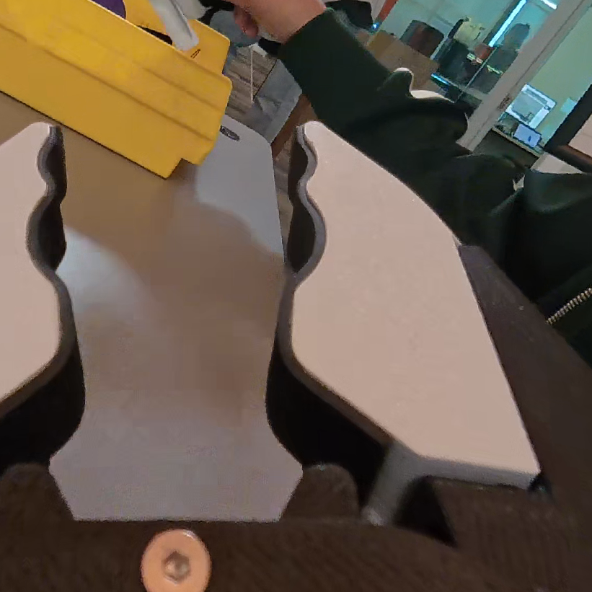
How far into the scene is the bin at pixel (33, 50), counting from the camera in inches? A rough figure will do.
15 inches

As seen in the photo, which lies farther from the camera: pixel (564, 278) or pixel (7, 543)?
pixel (564, 278)

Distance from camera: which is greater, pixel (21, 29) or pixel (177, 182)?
pixel (177, 182)

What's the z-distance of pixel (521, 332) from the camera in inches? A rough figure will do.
3 inches

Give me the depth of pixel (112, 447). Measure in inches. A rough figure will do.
9 inches

